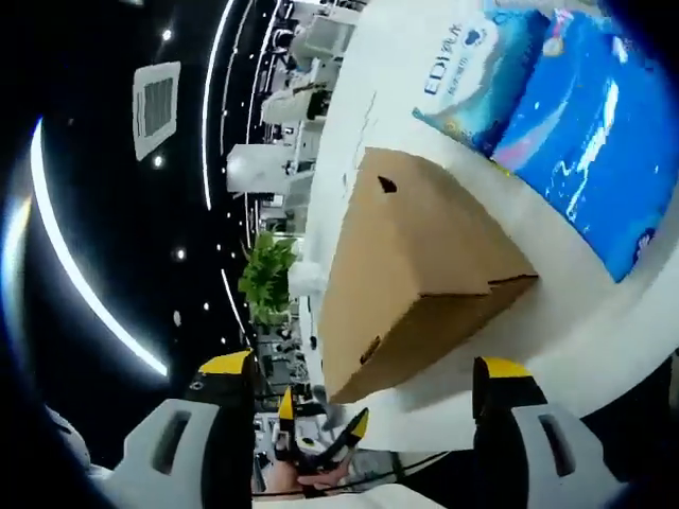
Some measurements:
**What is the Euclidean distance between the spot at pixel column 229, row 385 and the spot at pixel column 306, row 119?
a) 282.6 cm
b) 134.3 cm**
a

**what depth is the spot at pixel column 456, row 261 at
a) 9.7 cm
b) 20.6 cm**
a

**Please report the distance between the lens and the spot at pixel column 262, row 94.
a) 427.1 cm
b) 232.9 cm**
a

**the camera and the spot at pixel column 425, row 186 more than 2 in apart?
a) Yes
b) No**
a

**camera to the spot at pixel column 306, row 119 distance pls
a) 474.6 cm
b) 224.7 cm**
b

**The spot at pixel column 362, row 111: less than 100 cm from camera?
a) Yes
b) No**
a

